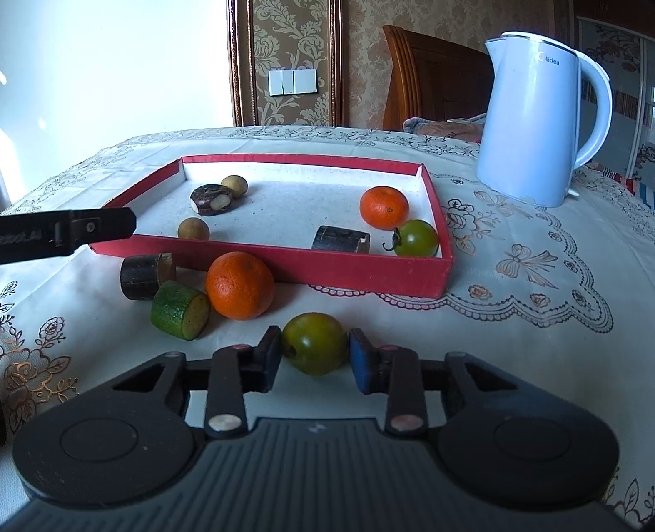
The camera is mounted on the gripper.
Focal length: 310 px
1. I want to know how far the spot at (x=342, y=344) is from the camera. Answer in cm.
~13.4 cm.
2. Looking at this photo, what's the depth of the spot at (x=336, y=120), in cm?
~109.3 cm.
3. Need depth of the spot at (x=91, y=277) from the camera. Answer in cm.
~21.7 cm.
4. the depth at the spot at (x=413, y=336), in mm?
~180 mm.
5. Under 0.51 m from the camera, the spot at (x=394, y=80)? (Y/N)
N.
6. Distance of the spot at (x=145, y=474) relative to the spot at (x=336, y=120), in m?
~1.210 m.
